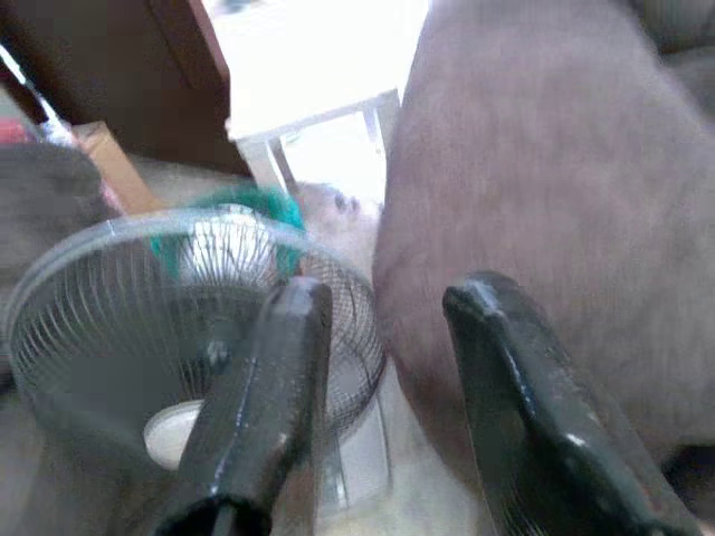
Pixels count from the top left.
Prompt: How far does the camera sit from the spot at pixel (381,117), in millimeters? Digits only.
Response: 924

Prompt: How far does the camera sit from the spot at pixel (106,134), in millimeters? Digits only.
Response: 868

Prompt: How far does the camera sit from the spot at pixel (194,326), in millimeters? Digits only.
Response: 415

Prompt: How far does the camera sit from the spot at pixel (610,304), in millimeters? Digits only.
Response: 216

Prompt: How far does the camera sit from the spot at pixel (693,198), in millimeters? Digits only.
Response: 239

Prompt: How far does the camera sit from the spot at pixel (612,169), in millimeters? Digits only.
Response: 249

